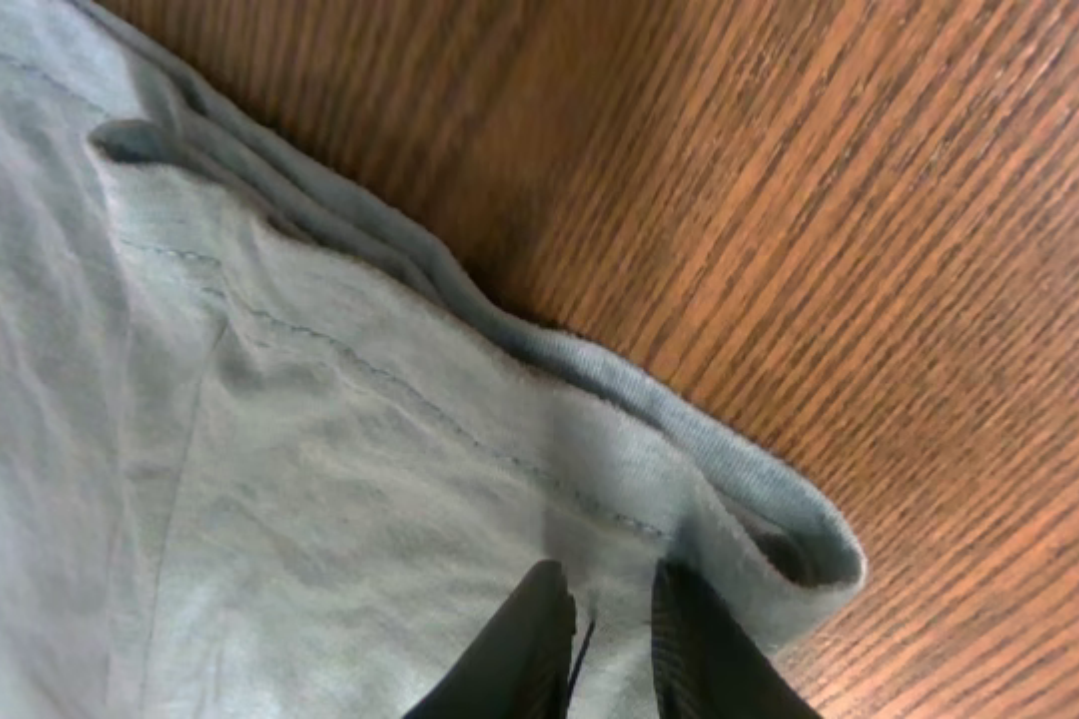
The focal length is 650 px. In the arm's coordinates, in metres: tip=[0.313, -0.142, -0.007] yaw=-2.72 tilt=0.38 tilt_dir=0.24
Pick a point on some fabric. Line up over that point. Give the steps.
Fabric: pixel (300, 446)
Where the gripper would land: (617, 582)
Offset right in the picture ~ -0.061 m
Offset up in the picture ~ 0.010 m
Picture right, in the arm's axes = (cos(yaw), sin(yaw)) = (cos(-2.72), sin(-2.72)) = (-0.912, -0.409)
Picture up, in the arm's axes = (-sin(yaw), cos(yaw)) = (0.409, -0.912)
Move = offset right * picture right + offset up * picture up = -0.061 * (-0.912, -0.409) + 0.010 * (0.409, -0.912) = (0.060, 0.016) m
Goal = tip + move = (0.313, -0.142) + (0.060, 0.016) = (0.373, -0.126) m
Length of the move = sqrt(0.060**2 + 0.016**2) = 0.062 m
Lined up already (within 0.02 m)? 0.062 >= 0.02, so no
